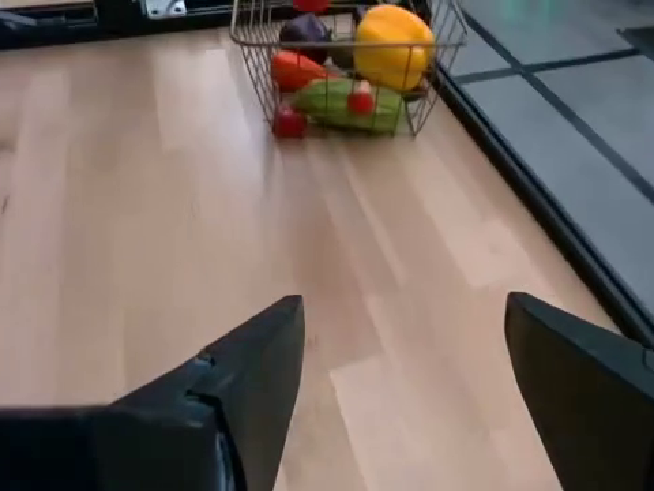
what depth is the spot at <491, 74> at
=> 2.26 m
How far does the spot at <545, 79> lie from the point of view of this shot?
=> 2.23 m
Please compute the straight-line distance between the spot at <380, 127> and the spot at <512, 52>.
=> 2.34 m
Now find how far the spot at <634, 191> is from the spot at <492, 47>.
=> 1.20 m
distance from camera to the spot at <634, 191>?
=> 1.69 m
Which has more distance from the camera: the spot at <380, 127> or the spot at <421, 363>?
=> the spot at <380, 127>
